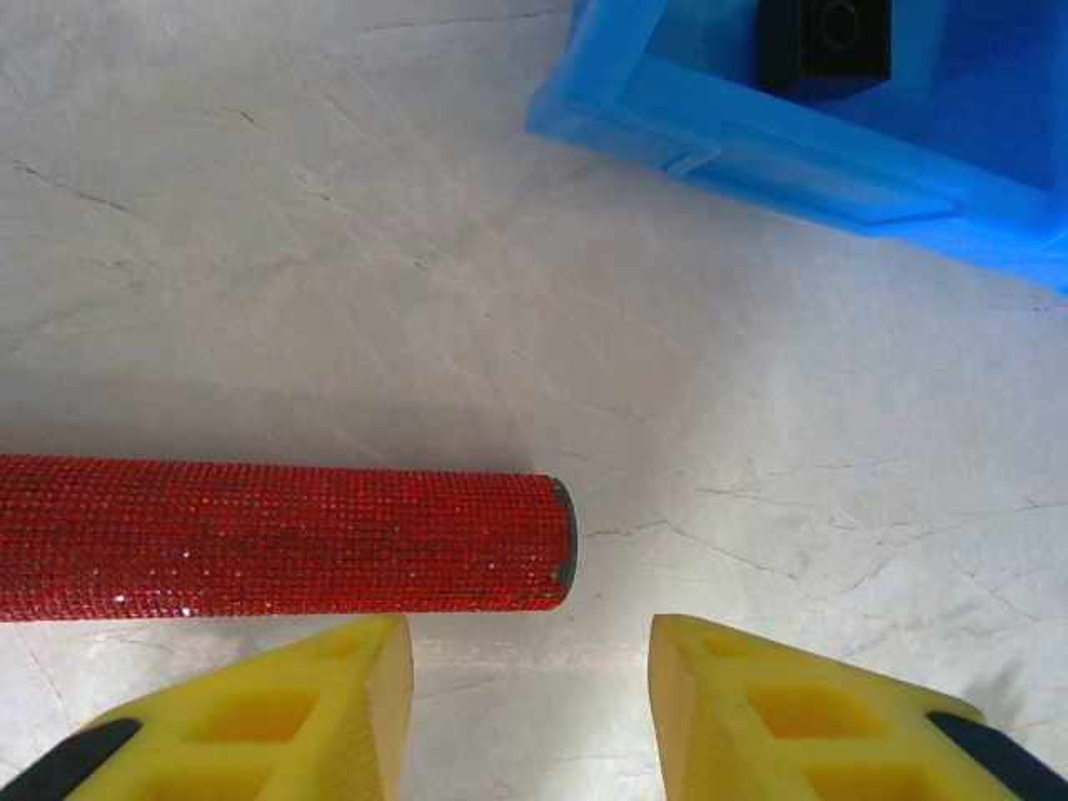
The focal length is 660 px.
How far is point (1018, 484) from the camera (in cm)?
26.0
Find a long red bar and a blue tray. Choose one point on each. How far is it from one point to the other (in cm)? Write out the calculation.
Long red bar: at (105, 538), depth ≈ 14.7 cm
Blue tray: at (943, 159), depth ≈ 16.2 cm
Offset across the image ≈ 21.9 cm
Depth offset = 16.2 - 14.7 = 1.5 cm
Distance = √(offset across the image² + depth offset²) = √(21.9² + 1.5²) = 22.0 cm
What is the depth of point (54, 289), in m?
0.168
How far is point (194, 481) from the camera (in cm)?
15.8
